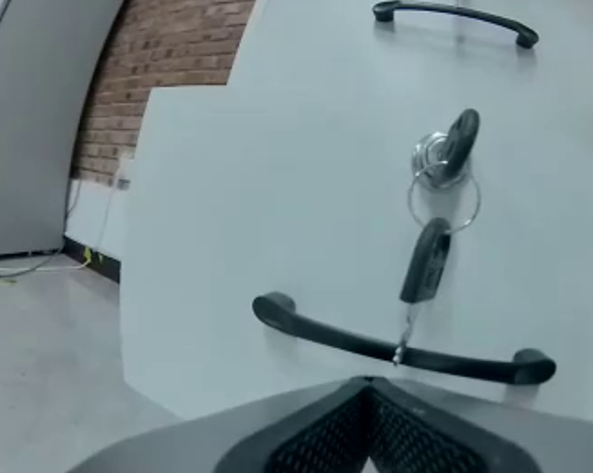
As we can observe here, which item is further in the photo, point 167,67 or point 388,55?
point 167,67

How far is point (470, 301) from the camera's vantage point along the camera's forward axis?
0.144 meters

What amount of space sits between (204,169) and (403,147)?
0.139 metres

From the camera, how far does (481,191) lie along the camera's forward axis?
0.142m

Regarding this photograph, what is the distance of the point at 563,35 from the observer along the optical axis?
0.113m

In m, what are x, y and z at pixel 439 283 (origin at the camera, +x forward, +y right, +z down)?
(0.150, 0.086, 0.029)

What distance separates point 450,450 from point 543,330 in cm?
13.7

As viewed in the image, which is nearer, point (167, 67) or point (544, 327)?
point (544, 327)

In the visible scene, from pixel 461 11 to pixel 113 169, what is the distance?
4.287ft

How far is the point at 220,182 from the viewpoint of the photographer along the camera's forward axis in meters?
0.195

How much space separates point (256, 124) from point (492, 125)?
0.527 ft

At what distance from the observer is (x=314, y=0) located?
0.180 meters

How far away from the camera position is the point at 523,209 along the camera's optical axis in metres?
0.132

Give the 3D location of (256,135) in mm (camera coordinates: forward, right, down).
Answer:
(195, -30, -72)

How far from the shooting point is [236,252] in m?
0.191

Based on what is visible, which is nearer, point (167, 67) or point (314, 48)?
point (314, 48)

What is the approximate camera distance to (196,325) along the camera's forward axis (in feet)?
0.666
